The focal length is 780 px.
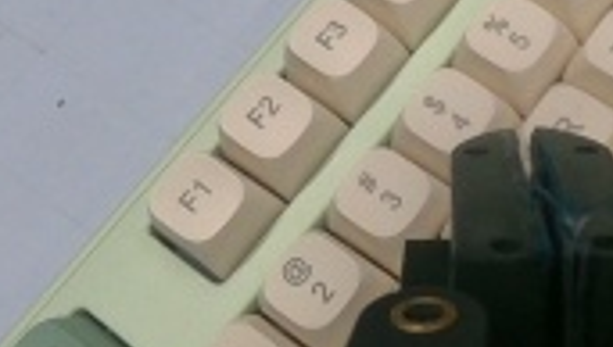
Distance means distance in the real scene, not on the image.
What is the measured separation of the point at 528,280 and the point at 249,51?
0.140 m

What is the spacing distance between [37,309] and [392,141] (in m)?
0.072

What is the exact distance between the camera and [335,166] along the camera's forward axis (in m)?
0.146

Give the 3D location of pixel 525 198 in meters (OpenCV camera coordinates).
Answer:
(0.026, 0.003, 0.092)

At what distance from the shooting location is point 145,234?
154 mm

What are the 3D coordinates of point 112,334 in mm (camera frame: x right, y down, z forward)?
(-34, 29, 148)

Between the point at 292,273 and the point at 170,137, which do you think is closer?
the point at 292,273

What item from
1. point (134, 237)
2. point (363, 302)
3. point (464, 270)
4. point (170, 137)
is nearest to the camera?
point (464, 270)

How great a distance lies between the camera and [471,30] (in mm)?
141

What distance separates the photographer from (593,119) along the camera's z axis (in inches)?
5.06

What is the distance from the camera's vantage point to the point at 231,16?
216 millimetres

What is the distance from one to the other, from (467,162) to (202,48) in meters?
0.124

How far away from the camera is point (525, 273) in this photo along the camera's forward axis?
0.260 feet

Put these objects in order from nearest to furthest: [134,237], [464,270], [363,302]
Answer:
1. [464,270]
2. [363,302]
3. [134,237]

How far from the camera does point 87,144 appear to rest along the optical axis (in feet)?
0.698

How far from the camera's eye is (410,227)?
0.130m

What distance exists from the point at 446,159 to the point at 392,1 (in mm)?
34

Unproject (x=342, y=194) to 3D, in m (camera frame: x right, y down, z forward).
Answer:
(0.007, 0.004, 0.135)

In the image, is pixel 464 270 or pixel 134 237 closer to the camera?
pixel 464 270

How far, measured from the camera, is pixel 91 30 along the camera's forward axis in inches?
9.13

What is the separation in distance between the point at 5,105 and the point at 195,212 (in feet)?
0.355

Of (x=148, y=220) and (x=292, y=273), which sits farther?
(x=148, y=220)
